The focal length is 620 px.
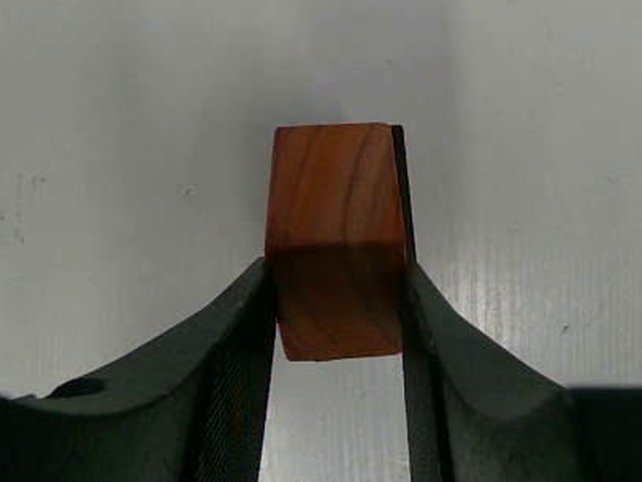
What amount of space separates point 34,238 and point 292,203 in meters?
0.149

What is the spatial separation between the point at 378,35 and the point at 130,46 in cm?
9.8

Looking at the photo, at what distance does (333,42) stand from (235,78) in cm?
4.2

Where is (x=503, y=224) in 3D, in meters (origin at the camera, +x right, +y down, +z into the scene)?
(0.075, -0.007, 0.251)

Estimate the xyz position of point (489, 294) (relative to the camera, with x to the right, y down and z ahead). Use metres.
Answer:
(0.069, 0.022, 0.252)

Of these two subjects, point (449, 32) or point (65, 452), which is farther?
point (449, 32)

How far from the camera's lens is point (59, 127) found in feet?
0.799

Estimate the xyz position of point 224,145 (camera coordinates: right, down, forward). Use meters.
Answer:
(-0.038, -0.038, 0.246)

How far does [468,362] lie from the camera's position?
0.088 metres

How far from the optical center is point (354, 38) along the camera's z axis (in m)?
0.246

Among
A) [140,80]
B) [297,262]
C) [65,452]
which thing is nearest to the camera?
[65,452]

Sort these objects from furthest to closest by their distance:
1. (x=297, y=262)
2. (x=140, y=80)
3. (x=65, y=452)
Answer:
(x=140, y=80)
(x=297, y=262)
(x=65, y=452)

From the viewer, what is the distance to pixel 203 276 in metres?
0.248

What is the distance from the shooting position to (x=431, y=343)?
95 mm

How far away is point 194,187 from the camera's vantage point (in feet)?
0.809

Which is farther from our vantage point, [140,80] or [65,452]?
[140,80]

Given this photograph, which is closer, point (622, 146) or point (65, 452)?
point (65, 452)

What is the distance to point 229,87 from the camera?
9.65 inches

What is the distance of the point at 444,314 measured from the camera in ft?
0.353

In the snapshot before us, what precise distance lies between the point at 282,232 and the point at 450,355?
54mm

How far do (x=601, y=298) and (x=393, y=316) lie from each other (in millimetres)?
146

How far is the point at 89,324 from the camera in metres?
0.247

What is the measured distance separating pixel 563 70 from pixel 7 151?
0.225 m
